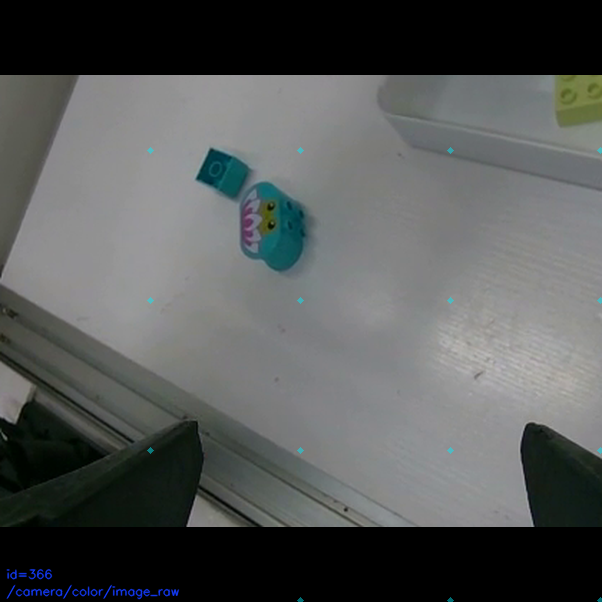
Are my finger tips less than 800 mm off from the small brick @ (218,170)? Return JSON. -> {"answer": true}
